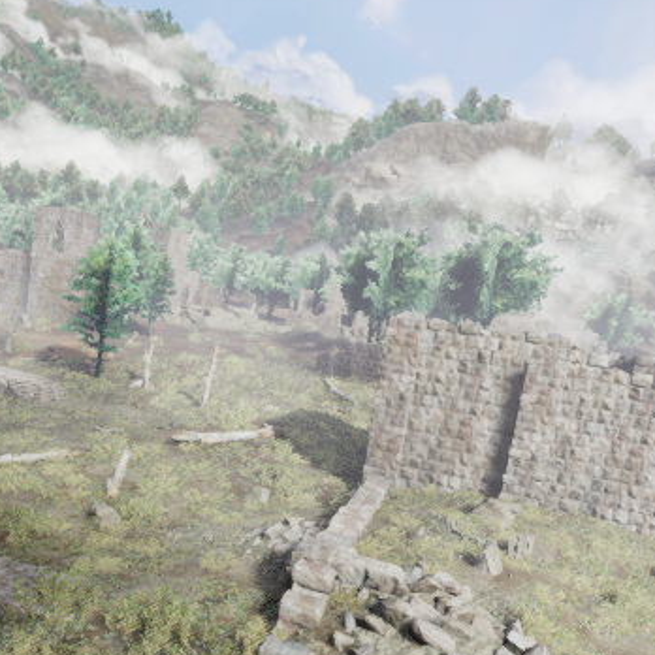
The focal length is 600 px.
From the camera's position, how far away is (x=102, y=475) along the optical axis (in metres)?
21.1

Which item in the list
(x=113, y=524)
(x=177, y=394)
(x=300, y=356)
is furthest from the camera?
(x=300, y=356)

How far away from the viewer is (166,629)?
1079 centimetres

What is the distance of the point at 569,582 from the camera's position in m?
15.9

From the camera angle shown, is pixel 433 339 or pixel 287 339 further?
pixel 287 339

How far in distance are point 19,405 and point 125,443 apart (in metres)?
12.3

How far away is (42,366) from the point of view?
141 feet

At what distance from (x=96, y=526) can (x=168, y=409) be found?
657 inches

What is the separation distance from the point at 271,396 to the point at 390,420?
1717cm

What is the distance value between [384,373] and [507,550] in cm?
832

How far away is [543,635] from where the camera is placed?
13.1 m

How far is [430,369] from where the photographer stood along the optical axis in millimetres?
22606

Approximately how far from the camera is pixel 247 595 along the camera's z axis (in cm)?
1288

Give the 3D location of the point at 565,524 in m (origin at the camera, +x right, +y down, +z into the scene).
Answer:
(7.97, 6.71, 19.92)

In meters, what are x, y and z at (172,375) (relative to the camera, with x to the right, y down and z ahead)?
(-11.01, 3.60, 41.82)

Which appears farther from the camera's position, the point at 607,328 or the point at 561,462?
the point at 607,328

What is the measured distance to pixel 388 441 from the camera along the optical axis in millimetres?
22540

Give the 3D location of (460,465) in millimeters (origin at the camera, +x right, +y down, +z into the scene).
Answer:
(4905, 5279, 22212)

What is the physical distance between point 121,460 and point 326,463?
853cm

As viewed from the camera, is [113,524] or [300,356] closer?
[113,524]

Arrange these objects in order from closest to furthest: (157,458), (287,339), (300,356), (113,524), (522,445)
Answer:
(113,524)
(522,445)
(157,458)
(300,356)
(287,339)

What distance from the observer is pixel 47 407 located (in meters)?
32.5

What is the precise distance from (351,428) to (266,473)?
9100 millimetres
